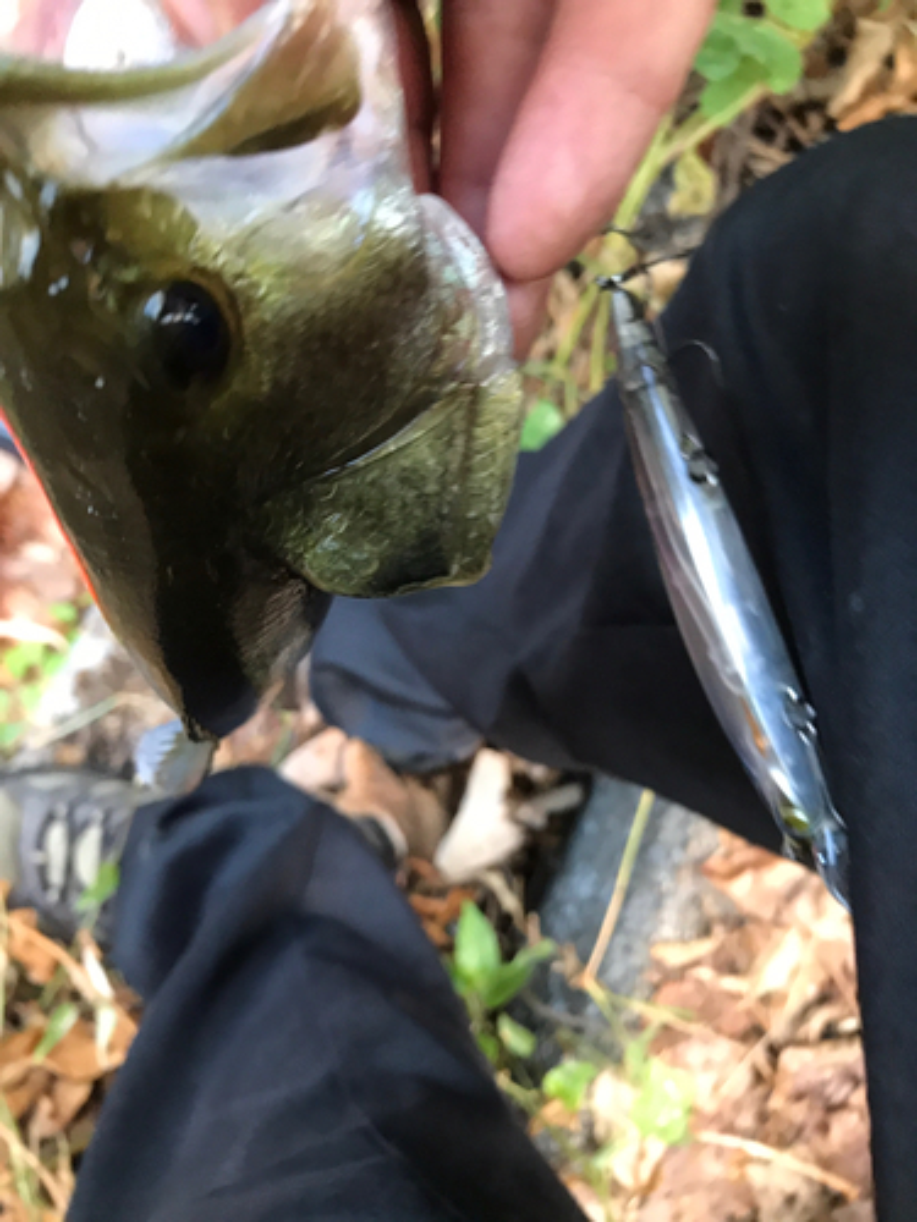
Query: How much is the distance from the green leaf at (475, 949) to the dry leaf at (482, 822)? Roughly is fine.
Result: About 69 millimeters.
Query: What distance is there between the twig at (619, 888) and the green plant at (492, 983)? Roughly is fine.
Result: About 78 millimeters.
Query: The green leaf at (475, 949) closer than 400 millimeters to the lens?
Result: No.
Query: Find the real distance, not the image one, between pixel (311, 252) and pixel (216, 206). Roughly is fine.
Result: About 26 millimeters.
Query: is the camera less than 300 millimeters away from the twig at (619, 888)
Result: No.
